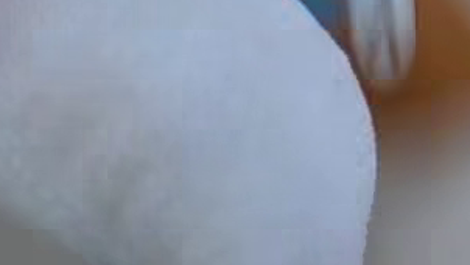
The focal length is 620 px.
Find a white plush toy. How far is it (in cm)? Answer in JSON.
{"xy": [100, 64], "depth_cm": 6.4}
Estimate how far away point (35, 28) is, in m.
0.068
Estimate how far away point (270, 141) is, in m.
0.061
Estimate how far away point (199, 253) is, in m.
0.062
